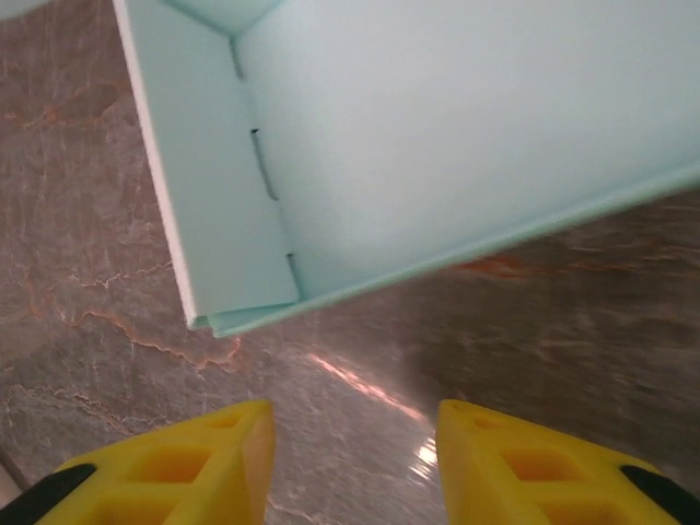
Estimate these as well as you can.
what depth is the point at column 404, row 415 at 121 mm.
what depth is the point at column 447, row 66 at 115 mm.
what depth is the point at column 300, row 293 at 138 mm.
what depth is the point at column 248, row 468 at 74 mm.
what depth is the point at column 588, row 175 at 99 mm.
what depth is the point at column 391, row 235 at 124 mm.
